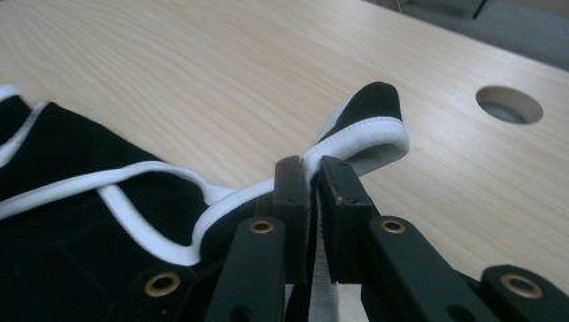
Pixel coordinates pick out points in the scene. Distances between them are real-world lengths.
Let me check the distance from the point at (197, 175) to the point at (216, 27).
20.7 cm
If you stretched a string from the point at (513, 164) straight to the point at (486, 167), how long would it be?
2.1 cm
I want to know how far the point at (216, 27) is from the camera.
32.8 cm
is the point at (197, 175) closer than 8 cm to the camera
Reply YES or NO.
NO
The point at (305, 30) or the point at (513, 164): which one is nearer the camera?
the point at (513, 164)
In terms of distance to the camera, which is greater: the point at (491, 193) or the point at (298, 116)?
the point at (298, 116)
